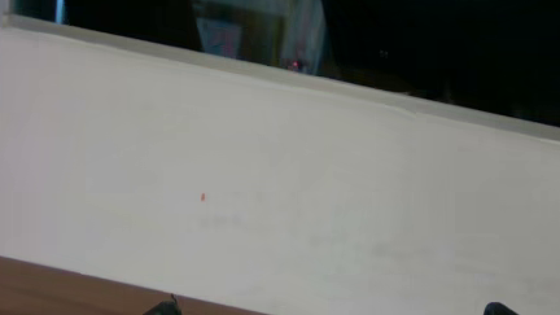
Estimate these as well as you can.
Find which of pixel (128, 12) and pixel (475, 134) lies farther from the camera. pixel (128, 12)
Given pixel (27, 202) and pixel (383, 141), return the one farther from the camera. pixel (27, 202)
How much distance lies between the white wall at (342, 214) and pixel (1, 266), point to point? Answer in cm. ~53 cm
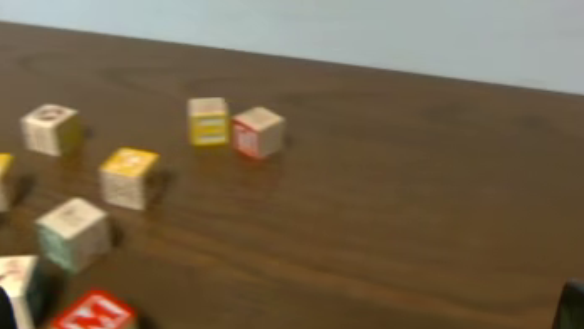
Find which of pixel (242, 299) and pixel (579, 121) lies farther from the camera. pixel (579, 121)
Given pixel (106, 145) and the green-marked block at (71, 234), return the one farther from the camera. pixel (106, 145)
How much distance lies between the green-marked block at (71, 234) and pixel (242, 299), point to point? Answer in cm. ~11 cm
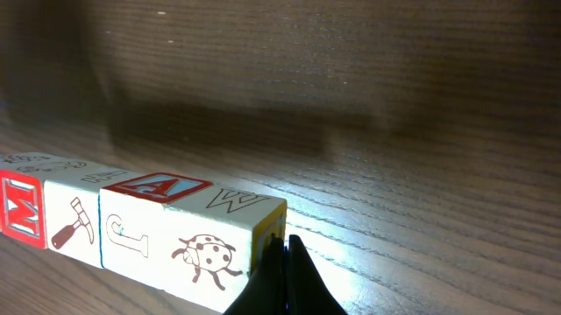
Find which of the ladybug block at (206, 254) and pixel (299, 198) lies farther from the camera. pixel (299, 198)
Given pixel (478, 106) and pixel (229, 228), return the one farther from the camera. pixel (478, 106)
How much distance lies between pixel (405, 280) and the ladybug block at (206, 254), point to point? Answer in cm. ~11 cm
